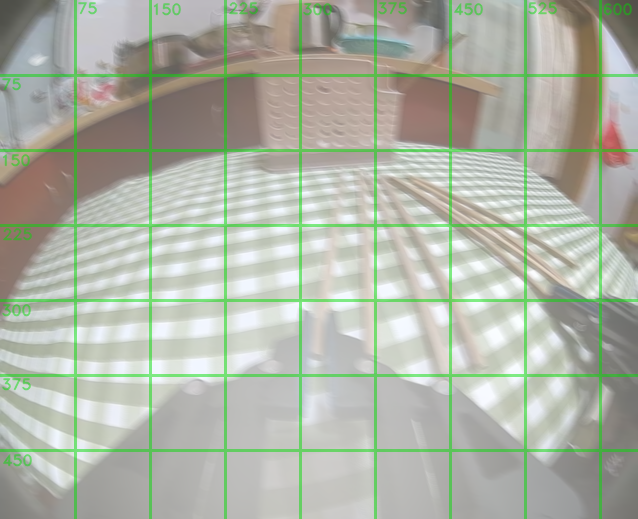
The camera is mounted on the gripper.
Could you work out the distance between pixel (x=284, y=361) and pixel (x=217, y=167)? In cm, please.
32.5
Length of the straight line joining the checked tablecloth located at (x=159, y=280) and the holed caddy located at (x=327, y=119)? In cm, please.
24.6
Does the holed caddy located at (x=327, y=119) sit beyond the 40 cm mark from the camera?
no
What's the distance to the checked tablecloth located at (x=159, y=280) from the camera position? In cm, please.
15.7
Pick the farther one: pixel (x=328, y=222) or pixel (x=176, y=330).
pixel (x=328, y=222)
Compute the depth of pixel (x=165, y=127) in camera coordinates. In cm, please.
59.5
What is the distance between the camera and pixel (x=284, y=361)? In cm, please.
8.1
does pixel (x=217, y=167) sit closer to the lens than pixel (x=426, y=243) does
no
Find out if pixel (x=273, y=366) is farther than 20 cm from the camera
no
